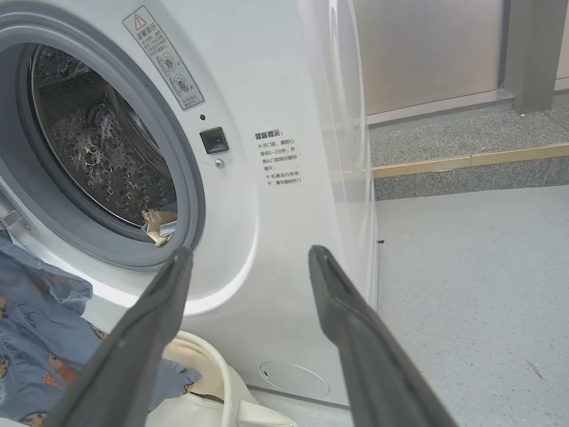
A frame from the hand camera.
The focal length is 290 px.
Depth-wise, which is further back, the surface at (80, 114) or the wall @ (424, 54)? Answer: The wall @ (424, 54).
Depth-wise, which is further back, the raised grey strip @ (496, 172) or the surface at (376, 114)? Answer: The surface at (376, 114).
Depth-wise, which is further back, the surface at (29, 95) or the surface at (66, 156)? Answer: The surface at (66, 156).
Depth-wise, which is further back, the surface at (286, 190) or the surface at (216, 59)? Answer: The surface at (286, 190).
